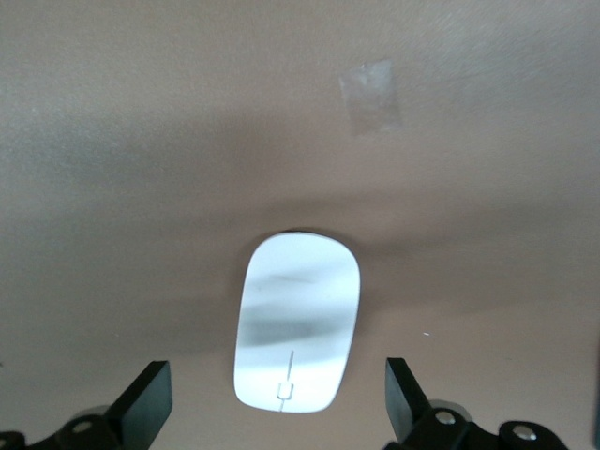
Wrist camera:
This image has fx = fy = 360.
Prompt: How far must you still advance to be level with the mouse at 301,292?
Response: 2.5 centimeters

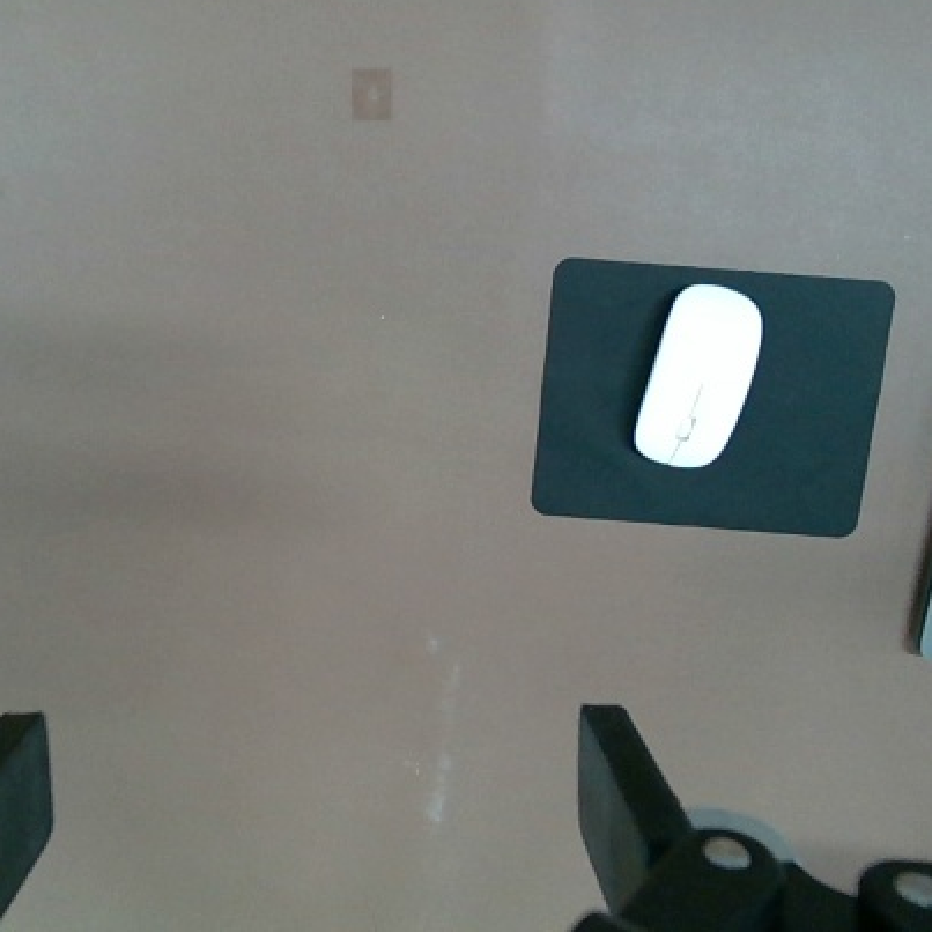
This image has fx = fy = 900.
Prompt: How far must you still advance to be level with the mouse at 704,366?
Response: 37.6 centimeters

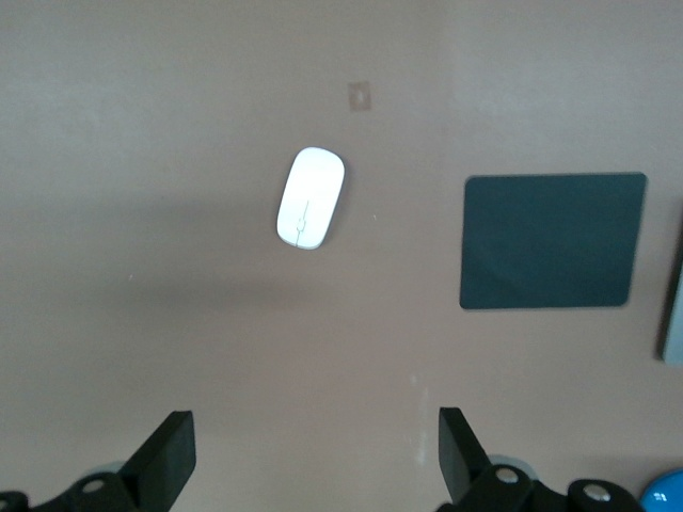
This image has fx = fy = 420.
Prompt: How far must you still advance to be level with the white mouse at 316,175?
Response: 30.7 centimeters

